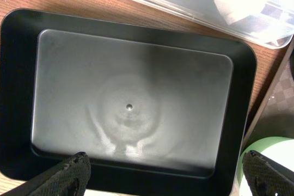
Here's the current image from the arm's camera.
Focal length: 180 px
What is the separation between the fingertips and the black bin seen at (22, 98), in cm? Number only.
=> 21.1
